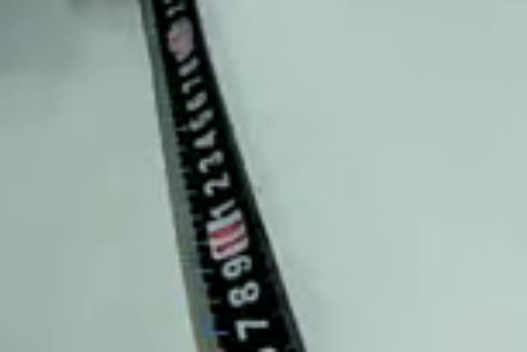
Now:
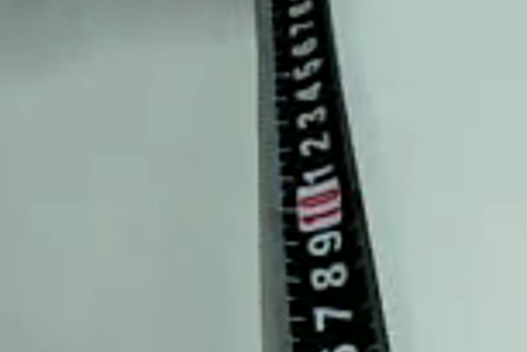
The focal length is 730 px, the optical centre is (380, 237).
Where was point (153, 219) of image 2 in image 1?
[77, 201]
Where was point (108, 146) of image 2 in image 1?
[33, 154]
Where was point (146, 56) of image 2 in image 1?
[56, 81]
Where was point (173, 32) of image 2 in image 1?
[76, 59]
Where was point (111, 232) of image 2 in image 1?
[45, 217]
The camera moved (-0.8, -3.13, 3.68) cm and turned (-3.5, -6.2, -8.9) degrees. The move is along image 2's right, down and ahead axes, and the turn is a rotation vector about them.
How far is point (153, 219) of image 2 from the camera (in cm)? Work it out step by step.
Match in image 1: (77, 201)
Lens distortion: too large to triangulate
Depth by eye ≈ 17.9 cm
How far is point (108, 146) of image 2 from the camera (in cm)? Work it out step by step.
Match in image 1: (33, 154)
Lens distortion: too large to triangulate
Depth by eye ≈ 19.2 cm
